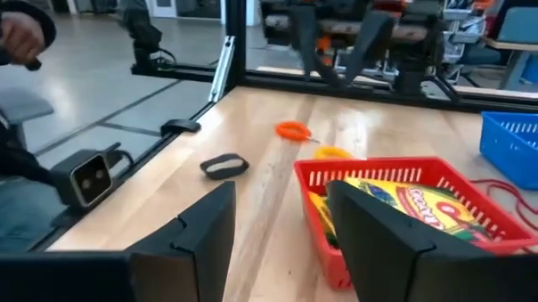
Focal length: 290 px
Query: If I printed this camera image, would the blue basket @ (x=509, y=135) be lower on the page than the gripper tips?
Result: No
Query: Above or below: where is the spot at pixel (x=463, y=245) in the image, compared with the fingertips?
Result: Below
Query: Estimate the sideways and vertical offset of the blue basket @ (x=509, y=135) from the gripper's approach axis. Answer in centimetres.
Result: Right 29.8 cm; down 5.8 cm
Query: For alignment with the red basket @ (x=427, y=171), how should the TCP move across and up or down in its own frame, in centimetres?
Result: Right 16.4 cm; down 7.3 cm
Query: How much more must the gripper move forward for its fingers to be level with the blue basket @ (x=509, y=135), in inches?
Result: About 9.2 in
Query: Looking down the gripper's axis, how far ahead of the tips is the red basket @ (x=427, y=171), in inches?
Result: About 6.5 in
